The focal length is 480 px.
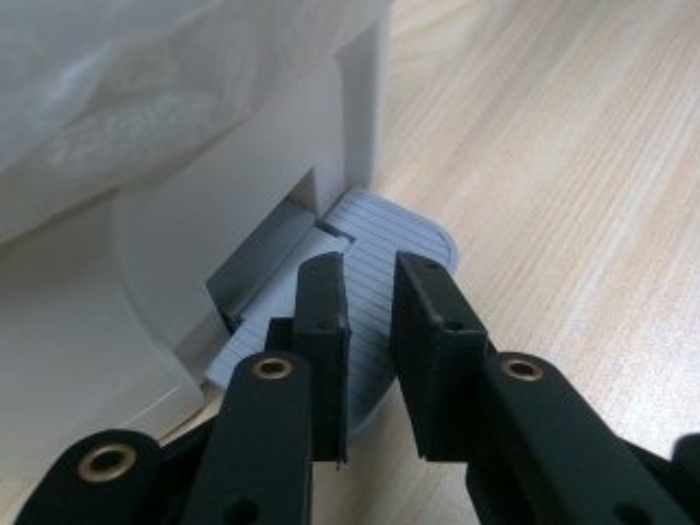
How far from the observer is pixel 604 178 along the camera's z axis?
156 millimetres

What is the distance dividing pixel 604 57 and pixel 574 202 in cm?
8.6

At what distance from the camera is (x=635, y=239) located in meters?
0.141

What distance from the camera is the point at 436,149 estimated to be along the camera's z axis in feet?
0.553

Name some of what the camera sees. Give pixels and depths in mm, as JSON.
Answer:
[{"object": "ribbed grey foot pedal", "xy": [388, 235], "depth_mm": 131}]

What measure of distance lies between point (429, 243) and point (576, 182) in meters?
0.061

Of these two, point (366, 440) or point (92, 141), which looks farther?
point (366, 440)

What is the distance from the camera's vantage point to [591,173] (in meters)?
0.157

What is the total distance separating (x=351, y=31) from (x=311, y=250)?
0.070m

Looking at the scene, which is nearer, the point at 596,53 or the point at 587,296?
the point at 587,296

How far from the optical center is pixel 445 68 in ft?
0.651

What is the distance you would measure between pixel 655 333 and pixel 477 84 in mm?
114

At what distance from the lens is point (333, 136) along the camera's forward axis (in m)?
0.119

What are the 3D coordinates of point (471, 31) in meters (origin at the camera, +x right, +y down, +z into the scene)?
(0.054, -0.103, 0.214)

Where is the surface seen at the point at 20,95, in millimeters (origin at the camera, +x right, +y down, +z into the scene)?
(-23, -12, 32)

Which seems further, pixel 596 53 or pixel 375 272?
pixel 596 53

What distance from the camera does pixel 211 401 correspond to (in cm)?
10.0

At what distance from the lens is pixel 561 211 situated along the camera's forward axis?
0.149 meters
